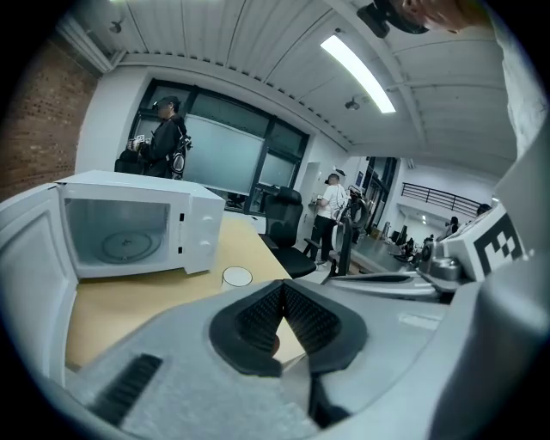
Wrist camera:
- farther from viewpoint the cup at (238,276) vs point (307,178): Point (307,178)
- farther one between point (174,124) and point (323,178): Point (323,178)
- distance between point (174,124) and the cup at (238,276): 1.37 m
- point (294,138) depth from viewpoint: 2.74 m
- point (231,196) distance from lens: 2.56 m
